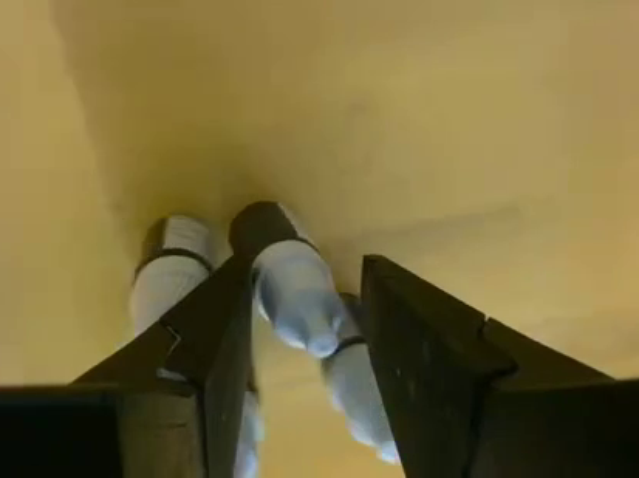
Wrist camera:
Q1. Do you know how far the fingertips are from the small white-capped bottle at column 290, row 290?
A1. 0.8 centimeters

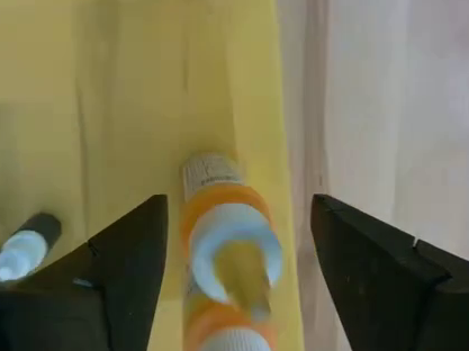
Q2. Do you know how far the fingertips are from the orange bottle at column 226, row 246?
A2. 1.1 centimeters

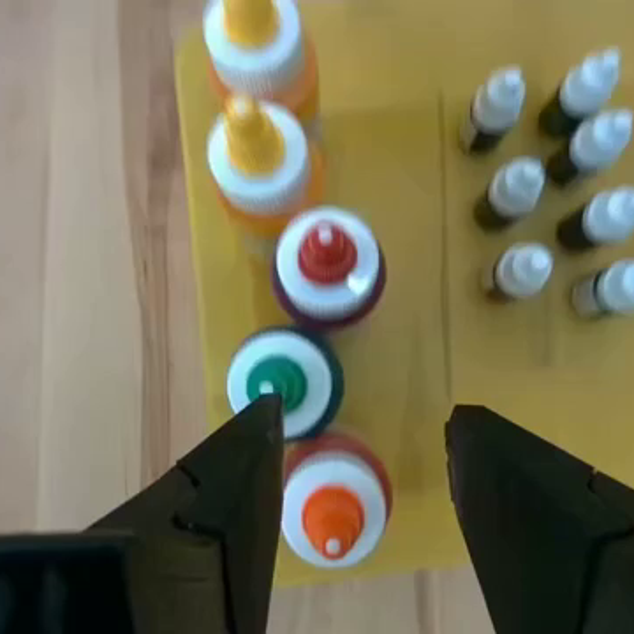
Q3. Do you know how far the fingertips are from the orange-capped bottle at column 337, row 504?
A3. 3.8 centimeters

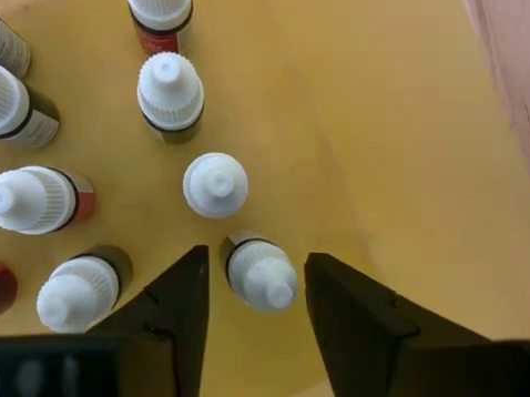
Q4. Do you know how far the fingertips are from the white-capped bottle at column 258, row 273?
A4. 2.2 centimeters

